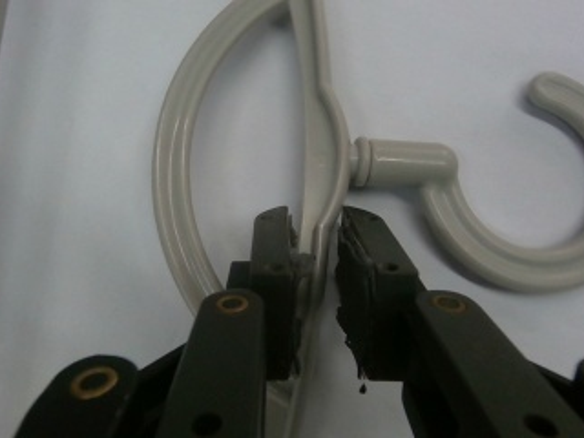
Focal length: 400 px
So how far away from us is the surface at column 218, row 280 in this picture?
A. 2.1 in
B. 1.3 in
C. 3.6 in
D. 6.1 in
C. 3.6 in
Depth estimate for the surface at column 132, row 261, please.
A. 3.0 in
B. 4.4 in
B. 4.4 in
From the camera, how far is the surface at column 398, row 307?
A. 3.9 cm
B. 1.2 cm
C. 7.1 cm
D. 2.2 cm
C. 7.1 cm
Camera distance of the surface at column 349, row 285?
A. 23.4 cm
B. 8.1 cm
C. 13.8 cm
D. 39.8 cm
B. 8.1 cm
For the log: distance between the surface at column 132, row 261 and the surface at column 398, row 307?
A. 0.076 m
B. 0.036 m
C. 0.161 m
A. 0.076 m
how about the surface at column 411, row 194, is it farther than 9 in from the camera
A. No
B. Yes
A. No
